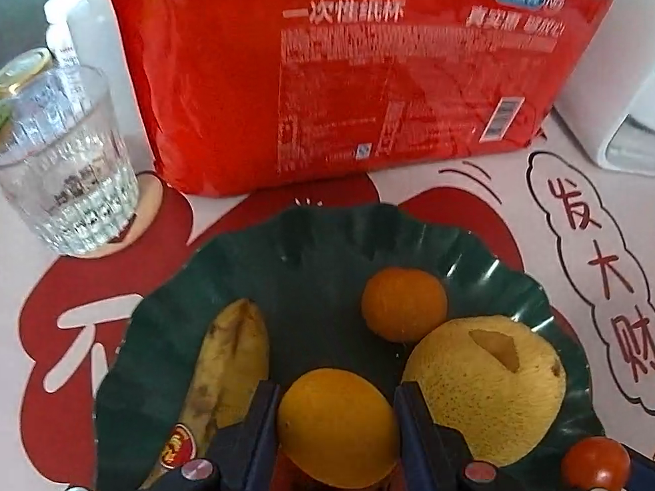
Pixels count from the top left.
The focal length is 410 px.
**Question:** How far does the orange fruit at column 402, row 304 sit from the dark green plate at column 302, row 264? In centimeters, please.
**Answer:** About 5.6 centimetres

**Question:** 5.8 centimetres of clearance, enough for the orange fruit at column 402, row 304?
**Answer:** Yes

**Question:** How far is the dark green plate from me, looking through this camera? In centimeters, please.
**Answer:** About 20.3 centimetres

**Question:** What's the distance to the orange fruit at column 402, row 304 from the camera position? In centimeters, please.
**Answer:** About 17.6 centimetres

